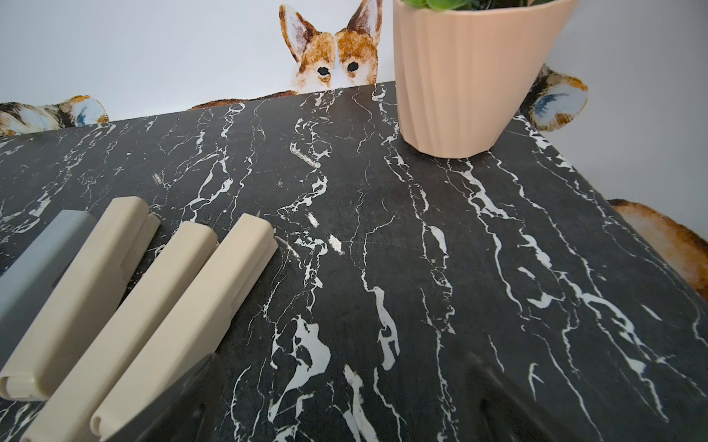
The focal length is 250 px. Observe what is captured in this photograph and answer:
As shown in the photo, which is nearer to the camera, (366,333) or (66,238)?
(366,333)

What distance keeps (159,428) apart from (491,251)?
0.684 feet

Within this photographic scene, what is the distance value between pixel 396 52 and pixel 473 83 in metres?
0.071

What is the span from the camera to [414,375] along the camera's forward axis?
149 mm

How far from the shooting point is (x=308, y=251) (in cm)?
21.0

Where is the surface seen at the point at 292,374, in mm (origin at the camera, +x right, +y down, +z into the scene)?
(-34, 89, 156)

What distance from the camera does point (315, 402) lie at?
5.75 inches

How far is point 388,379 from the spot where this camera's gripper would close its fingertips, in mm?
70

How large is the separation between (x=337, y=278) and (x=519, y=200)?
0.569 feet

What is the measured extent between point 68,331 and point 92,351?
34mm

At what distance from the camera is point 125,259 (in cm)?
20.5

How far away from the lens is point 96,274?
180mm

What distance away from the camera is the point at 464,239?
7.93 inches

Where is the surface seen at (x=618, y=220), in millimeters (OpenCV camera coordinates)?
(218, -2, 198)

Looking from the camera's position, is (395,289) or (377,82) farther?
(377,82)

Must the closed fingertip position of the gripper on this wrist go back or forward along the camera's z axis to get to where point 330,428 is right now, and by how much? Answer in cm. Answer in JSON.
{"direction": "forward", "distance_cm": 4.3}

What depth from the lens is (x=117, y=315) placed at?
157 millimetres

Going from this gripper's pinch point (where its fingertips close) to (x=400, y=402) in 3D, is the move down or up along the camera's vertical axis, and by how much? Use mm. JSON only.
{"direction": "down", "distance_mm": 45}

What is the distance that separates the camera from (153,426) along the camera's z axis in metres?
0.060

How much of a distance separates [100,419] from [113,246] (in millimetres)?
116

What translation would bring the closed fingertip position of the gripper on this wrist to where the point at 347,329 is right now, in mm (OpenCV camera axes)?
(0, 17, 74)

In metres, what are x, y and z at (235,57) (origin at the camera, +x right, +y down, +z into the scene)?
(-0.165, -0.232, 0.372)

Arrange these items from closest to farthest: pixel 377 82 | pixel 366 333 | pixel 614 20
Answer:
1. pixel 366 333
2. pixel 614 20
3. pixel 377 82

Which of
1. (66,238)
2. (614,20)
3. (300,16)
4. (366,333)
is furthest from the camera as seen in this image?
(300,16)

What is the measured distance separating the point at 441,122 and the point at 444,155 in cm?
3.7

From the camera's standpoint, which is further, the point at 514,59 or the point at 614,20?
the point at 614,20

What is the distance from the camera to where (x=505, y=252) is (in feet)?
0.626
